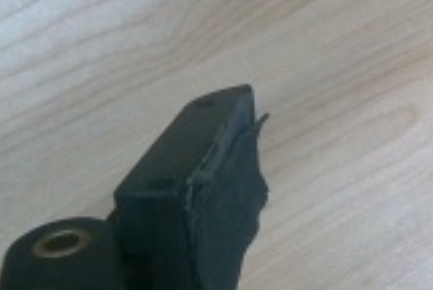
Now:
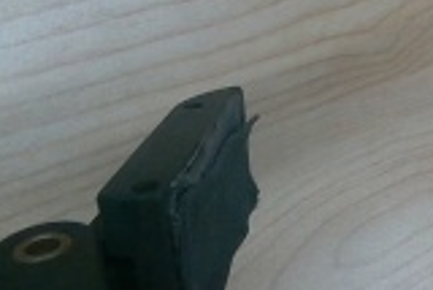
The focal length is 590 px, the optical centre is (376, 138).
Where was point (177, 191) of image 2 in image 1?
on the gripper
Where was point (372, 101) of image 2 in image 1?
[153, 99]
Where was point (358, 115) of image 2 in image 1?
[138, 116]
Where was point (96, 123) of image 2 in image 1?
out of view
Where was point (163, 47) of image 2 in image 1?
out of view
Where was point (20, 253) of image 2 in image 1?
on the gripper
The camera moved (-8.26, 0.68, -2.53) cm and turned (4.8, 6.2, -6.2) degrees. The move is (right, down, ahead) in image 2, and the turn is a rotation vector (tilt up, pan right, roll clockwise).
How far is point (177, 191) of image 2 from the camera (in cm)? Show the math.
Match in image 1: it moves with the camera, so can't triangulate
Depth by eye: about 7.6 cm
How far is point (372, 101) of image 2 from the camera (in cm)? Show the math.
Match in image 1: (153, 99)
Lens distortion: small
With the camera's turn undone = (153, 99) rotated by (-4.8, -6.2, 6.2) degrees = (81, 119)
Parallax in x = 81 - 372 = -291 px
Pixels from centre = 81 - 376 = -295 px
Depth = (focal length * move right - pixels from centre * move ahead) / parallax = (590 * (-8.26) - (-295) * (-2.53)) / (-291) = (-4873.4 - 746.35) / (-291) = -5619.75 / (-291) = 19.3 cm
